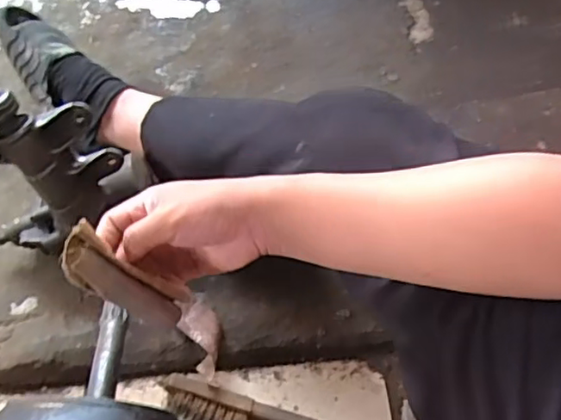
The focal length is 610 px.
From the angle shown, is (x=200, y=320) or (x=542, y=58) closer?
(x=200, y=320)

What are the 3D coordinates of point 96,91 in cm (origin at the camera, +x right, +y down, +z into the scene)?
(-27.1, -17.5, 88.3)

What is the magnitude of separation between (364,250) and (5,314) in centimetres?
57.8

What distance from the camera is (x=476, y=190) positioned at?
1.515ft

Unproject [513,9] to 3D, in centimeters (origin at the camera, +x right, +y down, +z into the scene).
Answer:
(39.8, -34.4, 106.4)

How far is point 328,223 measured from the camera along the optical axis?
1.589ft

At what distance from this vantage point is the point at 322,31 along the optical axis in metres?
1.048

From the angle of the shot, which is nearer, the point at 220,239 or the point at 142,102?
the point at 220,239

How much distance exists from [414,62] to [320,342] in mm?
496

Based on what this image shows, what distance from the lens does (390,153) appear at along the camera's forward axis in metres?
0.588

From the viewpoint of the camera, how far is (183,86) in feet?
3.300

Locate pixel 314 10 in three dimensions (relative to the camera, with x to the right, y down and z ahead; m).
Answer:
(0.060, -0.352, 1.077)

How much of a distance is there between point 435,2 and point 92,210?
700 millimetres

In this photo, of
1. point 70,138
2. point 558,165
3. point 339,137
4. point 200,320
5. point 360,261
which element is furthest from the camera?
point 200,320

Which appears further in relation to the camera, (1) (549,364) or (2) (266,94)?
(2) (266,94)

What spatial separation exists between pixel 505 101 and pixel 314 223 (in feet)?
2.027

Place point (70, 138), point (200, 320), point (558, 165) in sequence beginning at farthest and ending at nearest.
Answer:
point (200, 320) > point (70, 138) > point (558, 165)

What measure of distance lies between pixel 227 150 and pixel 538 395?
1.305 ft

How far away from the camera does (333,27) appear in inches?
41.45

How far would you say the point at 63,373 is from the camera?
0.802 metres

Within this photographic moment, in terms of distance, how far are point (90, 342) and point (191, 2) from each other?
0.626 meters

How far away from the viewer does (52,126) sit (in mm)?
698

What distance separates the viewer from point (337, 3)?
3.558 ft
